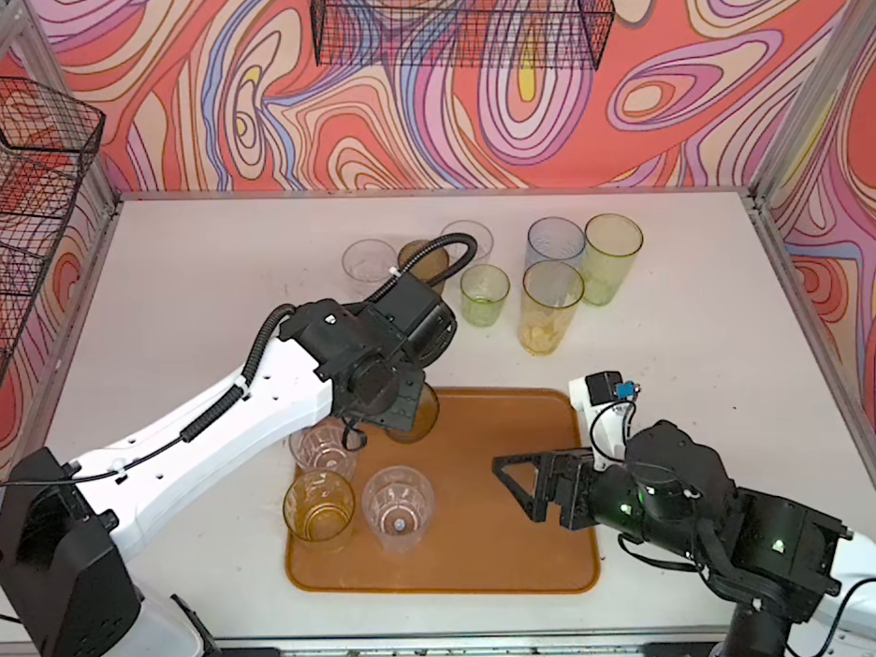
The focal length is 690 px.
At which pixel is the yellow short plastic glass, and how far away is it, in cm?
(318, 508), 87.2 cm
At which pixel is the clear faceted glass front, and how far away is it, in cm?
(399, 500), 86.1 cm
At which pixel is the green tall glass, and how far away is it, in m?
(613, 241), 0.988 m
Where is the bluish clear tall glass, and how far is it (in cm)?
(552, 237), 101.7 cm
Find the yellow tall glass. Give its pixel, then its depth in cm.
(549, 305), 90.9 cm
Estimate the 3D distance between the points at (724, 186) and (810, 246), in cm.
19.8
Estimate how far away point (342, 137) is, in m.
1.187
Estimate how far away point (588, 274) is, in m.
1.030
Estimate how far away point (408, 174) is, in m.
1.245
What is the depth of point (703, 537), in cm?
54.3
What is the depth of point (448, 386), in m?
0.995
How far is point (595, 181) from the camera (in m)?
1.265
